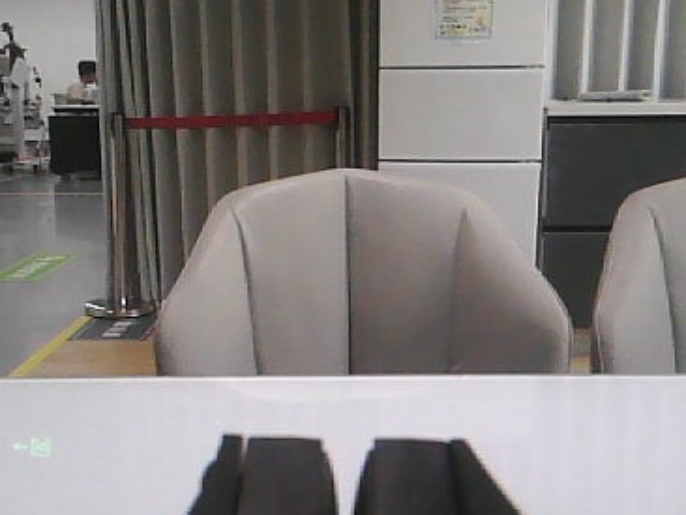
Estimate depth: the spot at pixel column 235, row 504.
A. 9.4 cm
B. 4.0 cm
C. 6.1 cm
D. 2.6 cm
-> A. 9.4 cm
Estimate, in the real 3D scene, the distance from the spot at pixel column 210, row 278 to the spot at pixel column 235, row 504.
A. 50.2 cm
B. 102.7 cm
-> B. 102.7 cm
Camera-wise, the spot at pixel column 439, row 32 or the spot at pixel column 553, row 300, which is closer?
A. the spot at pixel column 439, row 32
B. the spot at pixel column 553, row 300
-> B. the spot at pixel column 553, row 300
